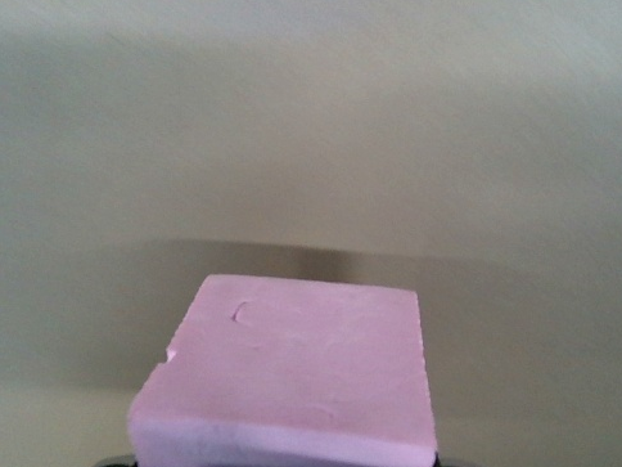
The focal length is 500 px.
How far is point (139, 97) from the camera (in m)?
0.172
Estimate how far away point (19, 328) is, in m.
0.209
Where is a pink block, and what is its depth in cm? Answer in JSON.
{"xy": [283, 439], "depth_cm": 10.2}
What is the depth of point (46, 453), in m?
0.236
